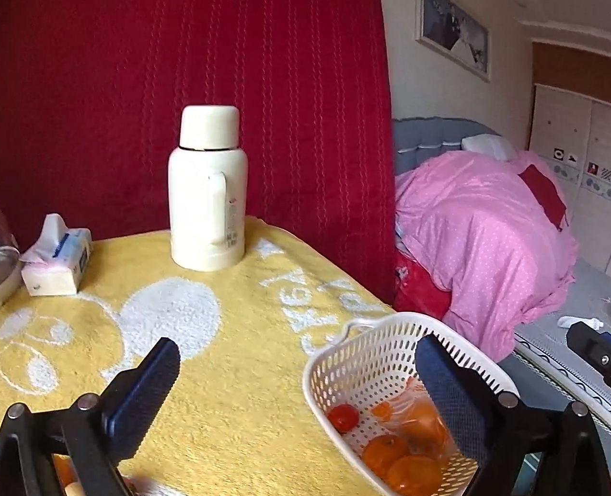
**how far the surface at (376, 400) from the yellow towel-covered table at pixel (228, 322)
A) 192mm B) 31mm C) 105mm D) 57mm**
A

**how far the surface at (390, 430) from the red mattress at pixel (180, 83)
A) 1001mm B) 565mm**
A

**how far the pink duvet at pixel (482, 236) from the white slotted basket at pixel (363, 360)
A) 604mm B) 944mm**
B

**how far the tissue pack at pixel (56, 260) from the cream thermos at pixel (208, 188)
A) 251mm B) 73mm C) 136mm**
A

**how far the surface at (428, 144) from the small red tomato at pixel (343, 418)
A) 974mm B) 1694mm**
B

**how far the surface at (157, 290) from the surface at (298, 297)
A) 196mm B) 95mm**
A

